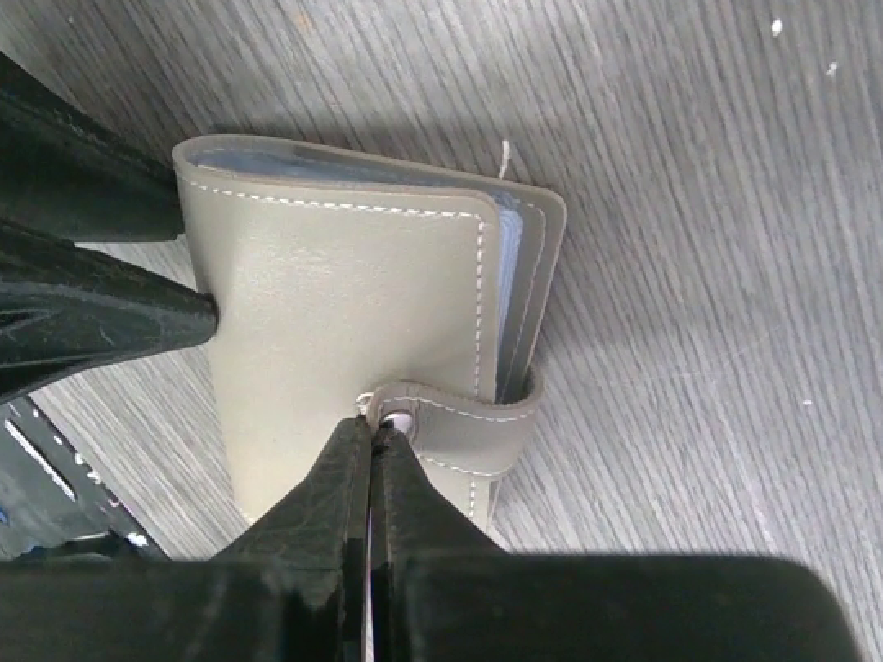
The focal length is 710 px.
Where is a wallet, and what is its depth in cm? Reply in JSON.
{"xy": [372, 259], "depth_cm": 12.8}
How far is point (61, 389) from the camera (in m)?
0.226
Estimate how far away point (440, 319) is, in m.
0.132
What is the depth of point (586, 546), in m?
0.197
